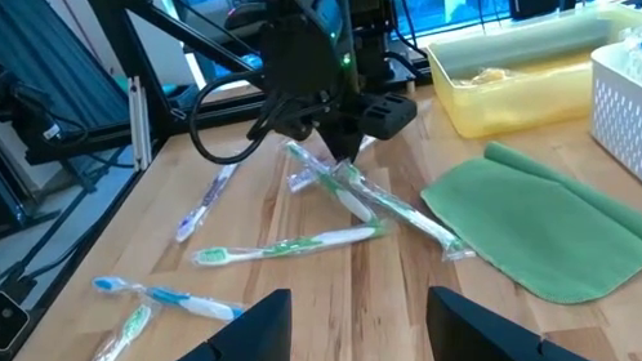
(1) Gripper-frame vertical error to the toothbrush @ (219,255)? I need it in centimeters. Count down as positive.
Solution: 11.7
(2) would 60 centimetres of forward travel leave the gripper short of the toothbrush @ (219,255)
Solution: No.
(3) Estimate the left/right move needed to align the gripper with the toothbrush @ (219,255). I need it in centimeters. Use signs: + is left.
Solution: 11.9
